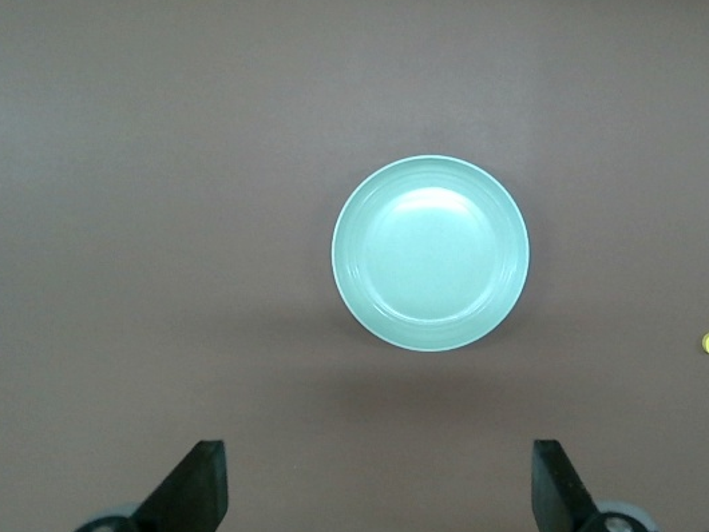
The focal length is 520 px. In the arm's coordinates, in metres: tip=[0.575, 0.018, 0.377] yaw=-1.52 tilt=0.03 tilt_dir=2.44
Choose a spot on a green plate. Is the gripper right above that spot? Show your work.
Green plate: pixel (432, 254)
Spot straight below the gripper: (412, 275)
Offset right in the image: about 0.022 m
Offset up in the image: about 0.021 m
Image right, in the arm's axes = (cos(yaw), sin(yaw)) = (cos(-1.52), sin(-1.52)) = (0.051, -0.999)
Image up, in the arm's axes = (-sin(yaw), cos(yaw)) = (0.999, 0.051)
Move = offset right * image right + offset up * image up = 0.022 * (0.051, -0.999) + 0.021 * (0.999, 0.051) = (0.022, -0.021) m
Goal = tip + move = (0.575, 0.018) + (0.022, -0.021) = (0.597, -0.003) m
Length of the move = sqrt(0.022^2 + (-0.021)^2) = 0.030 m
Lined up (within 0.02 m)? 0.030 >= 0.02, so no
